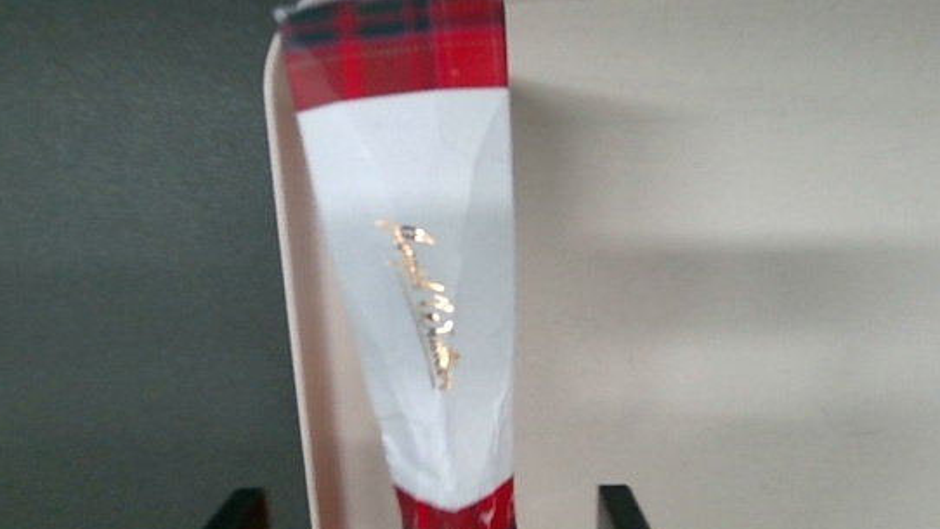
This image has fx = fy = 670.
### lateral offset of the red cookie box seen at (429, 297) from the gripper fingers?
0.3cm to the right

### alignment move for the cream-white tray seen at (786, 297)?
12.0cm to the right, then 3.7cm up

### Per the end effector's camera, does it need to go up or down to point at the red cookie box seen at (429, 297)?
up

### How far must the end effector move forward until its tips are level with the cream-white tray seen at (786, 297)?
around 7.5cm

